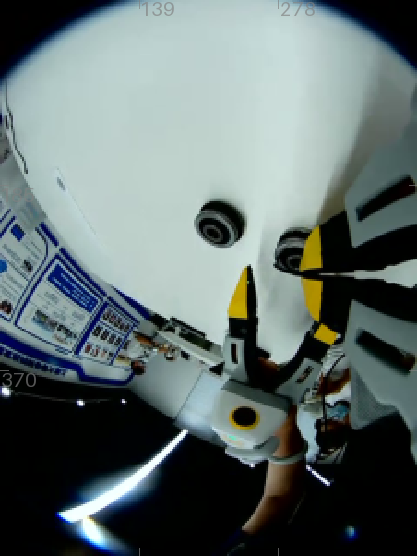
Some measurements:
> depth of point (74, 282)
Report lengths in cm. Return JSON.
{"answer_cm": 184.6}
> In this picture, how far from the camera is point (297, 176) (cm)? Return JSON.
{"answer_cm": 10.1}
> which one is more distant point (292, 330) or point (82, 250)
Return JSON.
{"answer": "point (82, 250)"}
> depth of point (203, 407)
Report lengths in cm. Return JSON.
{"answer_cm": 334.1}
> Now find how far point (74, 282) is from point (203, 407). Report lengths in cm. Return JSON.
{"answer_cm": 359.4}
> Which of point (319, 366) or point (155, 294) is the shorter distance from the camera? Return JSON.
{"answer": "point (319, 366)"}
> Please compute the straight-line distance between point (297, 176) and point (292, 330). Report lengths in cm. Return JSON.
{"answer_cm": 26.0}
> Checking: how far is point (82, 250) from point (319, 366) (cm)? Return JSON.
{"answer_cm": 85.0}
